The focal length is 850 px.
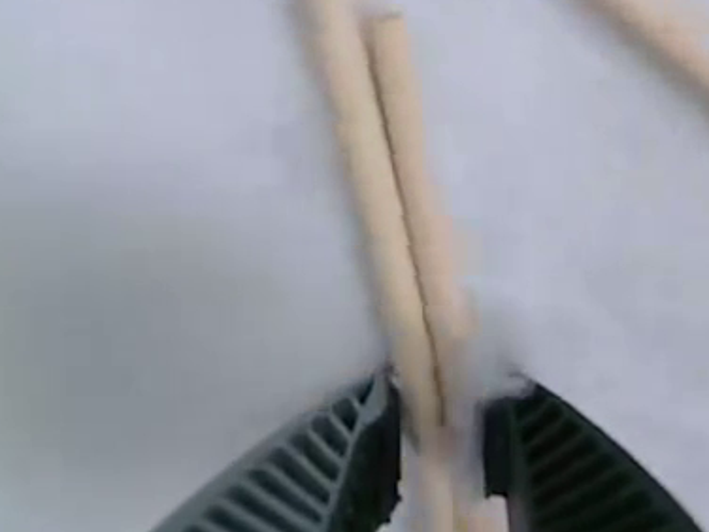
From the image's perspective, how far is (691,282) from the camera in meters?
0.112

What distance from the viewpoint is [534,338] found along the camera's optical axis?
0.118 metres

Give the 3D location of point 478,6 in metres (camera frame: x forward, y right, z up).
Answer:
(0.097, 0.014, 0.030)

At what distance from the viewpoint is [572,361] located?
0.120 meters

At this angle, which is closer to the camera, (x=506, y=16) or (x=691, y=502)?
(x=506, y=16)

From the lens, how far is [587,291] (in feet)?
0.374

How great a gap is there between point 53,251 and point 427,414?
55mm

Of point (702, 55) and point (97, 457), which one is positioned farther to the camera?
point (97, 457)

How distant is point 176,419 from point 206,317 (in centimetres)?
1.8

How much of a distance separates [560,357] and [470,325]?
0.014 metres

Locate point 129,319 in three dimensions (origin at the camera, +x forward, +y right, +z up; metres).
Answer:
(0.119, -0.030, -0.007)

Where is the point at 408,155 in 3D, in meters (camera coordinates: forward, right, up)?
(0.106, 0.007, 0.014)

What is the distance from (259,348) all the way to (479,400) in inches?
1.28

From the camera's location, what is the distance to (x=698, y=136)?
0.102 meters

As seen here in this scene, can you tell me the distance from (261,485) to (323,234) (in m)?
0.032

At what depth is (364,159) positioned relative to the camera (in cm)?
10.5

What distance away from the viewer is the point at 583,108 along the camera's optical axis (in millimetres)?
102

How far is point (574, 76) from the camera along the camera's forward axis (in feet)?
0.328

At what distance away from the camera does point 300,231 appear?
0.367ft

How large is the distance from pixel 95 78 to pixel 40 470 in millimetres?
61
